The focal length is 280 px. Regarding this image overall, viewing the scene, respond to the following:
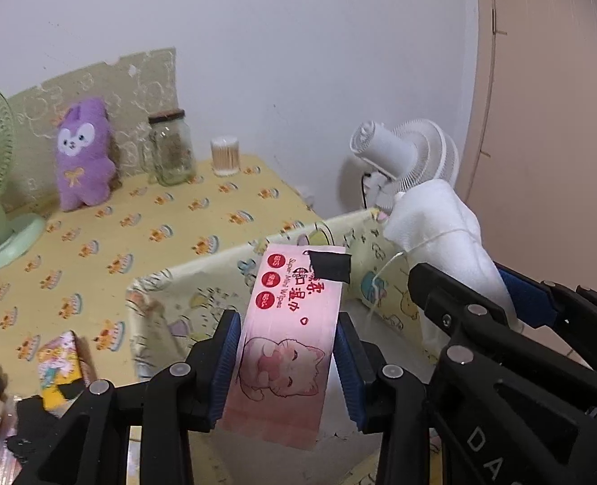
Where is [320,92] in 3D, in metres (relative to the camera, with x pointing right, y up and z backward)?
(0.060, 0.387, -0.641)

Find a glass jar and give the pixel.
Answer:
(171, 148)

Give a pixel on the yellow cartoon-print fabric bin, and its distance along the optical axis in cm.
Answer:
[172, 296], 15.1 cm

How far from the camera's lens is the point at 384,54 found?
2.104ft

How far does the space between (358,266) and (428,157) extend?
0.507 m

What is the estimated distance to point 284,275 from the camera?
0.125 metres

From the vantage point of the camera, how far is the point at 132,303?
12.7 centimetres

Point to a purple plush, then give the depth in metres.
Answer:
[85,152], 0.383 metres

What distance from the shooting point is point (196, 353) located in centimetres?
8.6

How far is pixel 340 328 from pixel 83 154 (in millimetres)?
536

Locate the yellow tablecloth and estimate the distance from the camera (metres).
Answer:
(172,220), 0.386 metres

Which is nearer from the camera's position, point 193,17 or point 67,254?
point 67,254

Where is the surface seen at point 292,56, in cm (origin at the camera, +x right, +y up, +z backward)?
(-0.8, 44.6, -55.6)

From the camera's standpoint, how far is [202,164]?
58.7cm

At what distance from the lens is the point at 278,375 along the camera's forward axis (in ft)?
0.324

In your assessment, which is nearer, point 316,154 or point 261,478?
point 261,478

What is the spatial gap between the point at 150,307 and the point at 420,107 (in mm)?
968

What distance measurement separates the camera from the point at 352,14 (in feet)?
1.761

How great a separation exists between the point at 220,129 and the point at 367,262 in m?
0.510

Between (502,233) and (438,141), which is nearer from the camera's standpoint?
(438,141)

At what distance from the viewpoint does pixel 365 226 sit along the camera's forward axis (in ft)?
0.716
